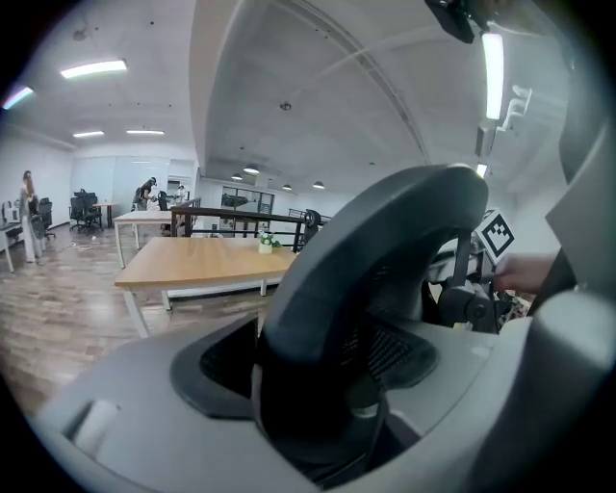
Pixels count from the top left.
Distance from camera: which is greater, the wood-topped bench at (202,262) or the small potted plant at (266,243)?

The more distant is the small potted plant.

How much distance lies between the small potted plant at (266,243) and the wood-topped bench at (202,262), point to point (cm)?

Just about 47.9 centimeters.

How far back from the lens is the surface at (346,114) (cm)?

About 261.9 centimeters.

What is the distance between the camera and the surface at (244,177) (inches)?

Close to 256.5 inches.

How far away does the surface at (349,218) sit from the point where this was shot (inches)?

2.6 inches or so.

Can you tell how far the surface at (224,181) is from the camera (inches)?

Roughly 243.3 inches.

